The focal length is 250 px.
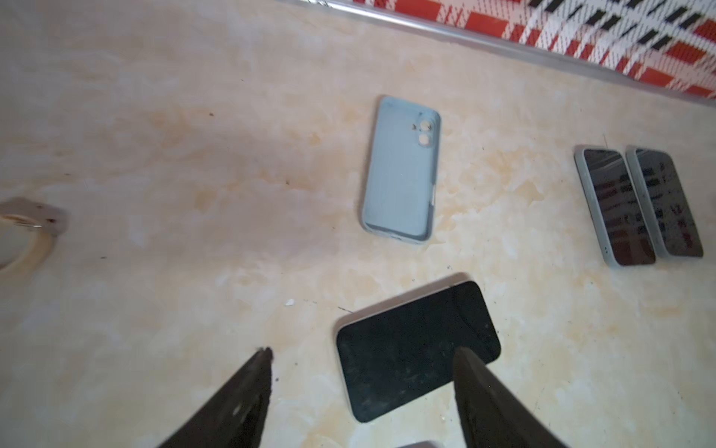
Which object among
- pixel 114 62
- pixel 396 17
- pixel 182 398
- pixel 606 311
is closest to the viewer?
pixel 182 398

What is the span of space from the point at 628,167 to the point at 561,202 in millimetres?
154

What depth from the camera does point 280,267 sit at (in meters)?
0.218

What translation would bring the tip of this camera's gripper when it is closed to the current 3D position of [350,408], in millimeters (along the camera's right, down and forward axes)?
(-10, 90, 108)

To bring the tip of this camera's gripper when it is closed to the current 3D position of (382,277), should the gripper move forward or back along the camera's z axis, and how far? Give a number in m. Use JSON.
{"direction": "forward", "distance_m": 0.142}

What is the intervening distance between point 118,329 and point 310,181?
0.584ft

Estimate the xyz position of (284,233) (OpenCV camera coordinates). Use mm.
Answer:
(-71, 10, 227)

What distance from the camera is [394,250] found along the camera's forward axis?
24.6 cm

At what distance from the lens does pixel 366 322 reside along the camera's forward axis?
0.215m

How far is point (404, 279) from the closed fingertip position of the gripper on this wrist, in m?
0.151

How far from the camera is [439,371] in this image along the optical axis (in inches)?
8.57

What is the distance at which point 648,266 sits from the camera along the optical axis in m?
0.322

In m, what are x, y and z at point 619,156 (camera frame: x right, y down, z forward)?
(0.352, -0.083, 0.347)

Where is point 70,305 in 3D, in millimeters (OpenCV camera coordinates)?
(-209, 56, 179)

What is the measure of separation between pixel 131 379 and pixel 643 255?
0.530 meters

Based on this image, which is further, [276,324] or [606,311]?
[606,311]

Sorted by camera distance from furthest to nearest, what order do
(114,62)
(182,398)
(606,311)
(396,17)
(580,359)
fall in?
(396,17), (606,311), (580,359), (114,62), (182,398)

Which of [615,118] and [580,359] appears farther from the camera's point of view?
[615,118]

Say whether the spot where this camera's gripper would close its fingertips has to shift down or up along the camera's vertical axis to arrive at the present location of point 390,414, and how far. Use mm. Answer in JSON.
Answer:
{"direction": "down", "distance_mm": 99}

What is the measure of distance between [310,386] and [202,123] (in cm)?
23.7

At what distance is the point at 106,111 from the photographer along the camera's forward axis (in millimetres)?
219

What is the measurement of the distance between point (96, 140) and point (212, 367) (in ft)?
0.660

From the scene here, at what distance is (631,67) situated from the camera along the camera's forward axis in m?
0.449

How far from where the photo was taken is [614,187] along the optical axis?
329mm

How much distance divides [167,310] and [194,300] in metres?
0.019

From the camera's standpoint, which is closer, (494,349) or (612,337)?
(494,349)

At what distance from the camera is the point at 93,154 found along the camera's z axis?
20.8 cm
